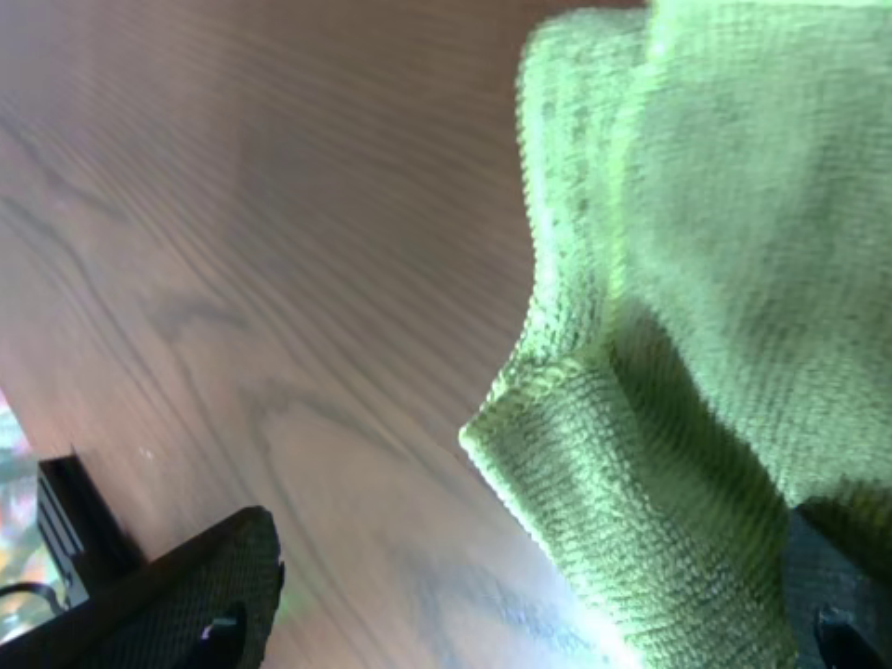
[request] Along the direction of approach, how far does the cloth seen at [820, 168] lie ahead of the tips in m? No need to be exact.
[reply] 0.02m
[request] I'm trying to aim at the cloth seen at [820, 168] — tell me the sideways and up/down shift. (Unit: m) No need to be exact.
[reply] right 0.05m and up 0.06m
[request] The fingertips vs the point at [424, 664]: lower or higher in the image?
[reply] higher
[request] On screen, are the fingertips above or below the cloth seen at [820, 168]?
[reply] below
